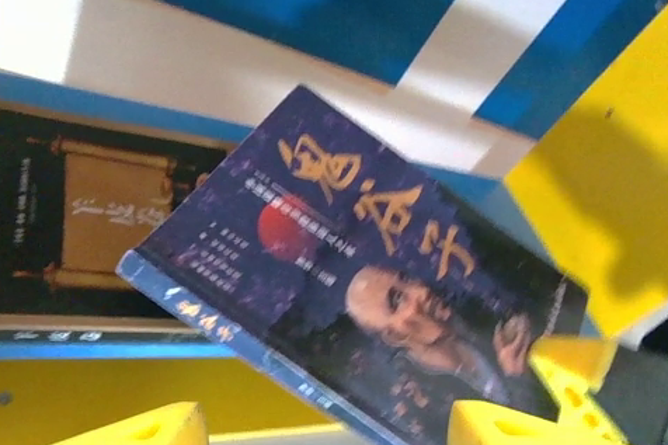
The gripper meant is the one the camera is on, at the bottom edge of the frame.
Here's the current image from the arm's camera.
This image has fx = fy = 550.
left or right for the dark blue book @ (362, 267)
Right.
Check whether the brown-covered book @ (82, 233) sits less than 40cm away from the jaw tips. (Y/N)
Y.
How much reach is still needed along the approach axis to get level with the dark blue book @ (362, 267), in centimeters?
17.4cm.
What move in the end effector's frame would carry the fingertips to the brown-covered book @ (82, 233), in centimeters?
12.5cm left / 5.5cm down / 18.3cm forward.
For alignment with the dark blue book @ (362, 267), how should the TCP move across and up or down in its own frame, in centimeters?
1.9cm right / 6.9cm down.
